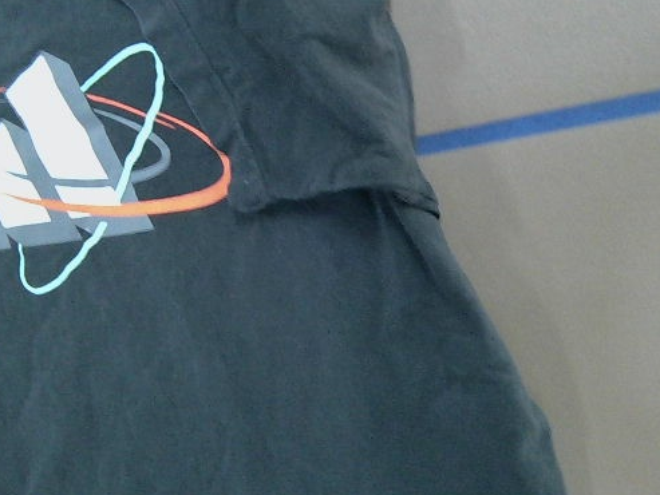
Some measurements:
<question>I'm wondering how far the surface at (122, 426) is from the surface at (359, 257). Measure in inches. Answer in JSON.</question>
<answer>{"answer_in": 6.8}</answer>
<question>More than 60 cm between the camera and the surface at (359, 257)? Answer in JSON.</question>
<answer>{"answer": false}</answer>
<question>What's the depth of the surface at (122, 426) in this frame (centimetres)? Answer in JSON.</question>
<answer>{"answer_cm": 35.5}</answer>
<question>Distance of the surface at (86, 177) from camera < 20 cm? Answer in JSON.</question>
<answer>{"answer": false}</answer>
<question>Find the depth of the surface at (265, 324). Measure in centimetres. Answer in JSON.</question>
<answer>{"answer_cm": 32.5}</answer>
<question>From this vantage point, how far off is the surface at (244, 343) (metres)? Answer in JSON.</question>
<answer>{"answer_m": 0.329}</answer>
